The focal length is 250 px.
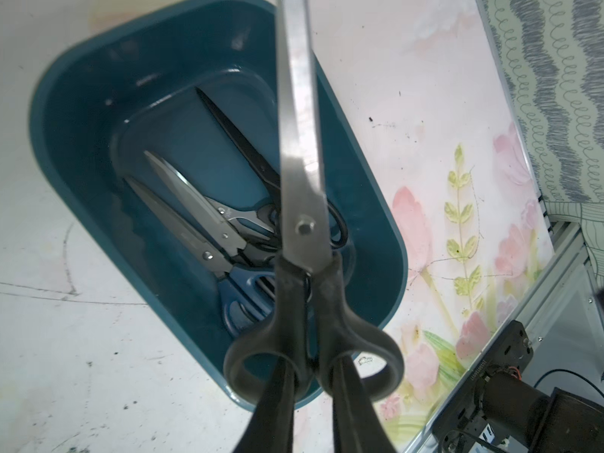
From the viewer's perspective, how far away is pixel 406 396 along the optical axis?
0.307 m

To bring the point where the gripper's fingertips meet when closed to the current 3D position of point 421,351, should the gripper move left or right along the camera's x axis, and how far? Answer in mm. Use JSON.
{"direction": "right", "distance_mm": 143}

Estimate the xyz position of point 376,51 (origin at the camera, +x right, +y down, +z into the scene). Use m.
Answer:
(0.078, -0.171, 0.259)

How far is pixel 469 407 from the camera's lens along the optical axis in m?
0.334

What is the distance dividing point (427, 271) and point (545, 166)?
31.3cm

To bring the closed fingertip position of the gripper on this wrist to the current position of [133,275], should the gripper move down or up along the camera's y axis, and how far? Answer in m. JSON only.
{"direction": "up", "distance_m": 0.024}

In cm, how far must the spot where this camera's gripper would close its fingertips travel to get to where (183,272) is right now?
14.7

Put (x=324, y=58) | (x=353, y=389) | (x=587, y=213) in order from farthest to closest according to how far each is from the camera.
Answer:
1. (x=587, y=213)
2. (x=324, y=58)
3. (x=353, y=389)

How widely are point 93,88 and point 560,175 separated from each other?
598mm

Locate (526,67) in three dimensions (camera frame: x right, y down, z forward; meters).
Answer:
(0.333, -0.222, 0.359)

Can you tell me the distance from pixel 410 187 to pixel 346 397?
0.855 feet

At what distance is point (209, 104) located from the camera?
0.672 feet

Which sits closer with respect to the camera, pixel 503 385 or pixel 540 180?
pixel 503 385

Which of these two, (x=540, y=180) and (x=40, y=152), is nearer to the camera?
(x=40, y=152)

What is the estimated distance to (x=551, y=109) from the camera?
1.180 feet

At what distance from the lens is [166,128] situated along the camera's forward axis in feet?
0.649

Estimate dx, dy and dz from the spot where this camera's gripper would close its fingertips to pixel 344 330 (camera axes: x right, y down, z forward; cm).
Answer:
(1.0, -1.6, -1.2)

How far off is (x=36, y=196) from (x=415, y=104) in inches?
13.46

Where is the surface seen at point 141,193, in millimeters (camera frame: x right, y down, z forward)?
(-119, -23, 193)

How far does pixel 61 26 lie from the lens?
0.175 meters

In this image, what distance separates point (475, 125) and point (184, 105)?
0.336 meters

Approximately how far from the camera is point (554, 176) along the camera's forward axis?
40.6 centimetres

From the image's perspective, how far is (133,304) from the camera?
202 millimetres

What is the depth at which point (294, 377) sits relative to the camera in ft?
0.254

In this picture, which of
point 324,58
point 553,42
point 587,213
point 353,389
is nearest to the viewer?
point 353,389

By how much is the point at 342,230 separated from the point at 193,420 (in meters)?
0.203

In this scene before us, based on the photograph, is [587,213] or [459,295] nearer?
[459,295]
